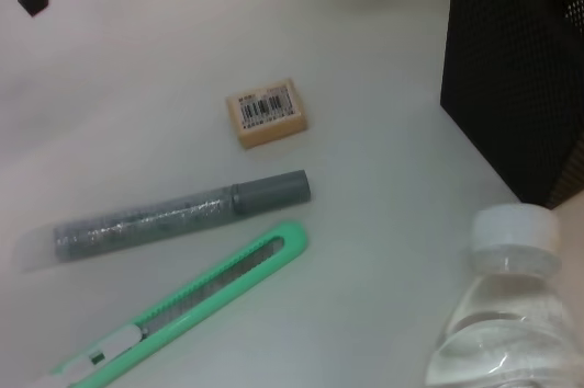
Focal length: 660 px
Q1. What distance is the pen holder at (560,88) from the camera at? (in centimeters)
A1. I'd say 21.4 cm.

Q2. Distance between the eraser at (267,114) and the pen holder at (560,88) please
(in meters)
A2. I get 0.134 m.

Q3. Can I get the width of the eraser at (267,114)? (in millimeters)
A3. It measures about 32 mm.

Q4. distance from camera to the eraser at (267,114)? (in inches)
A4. The eraser at (267,114) sits about 11.7 in away.

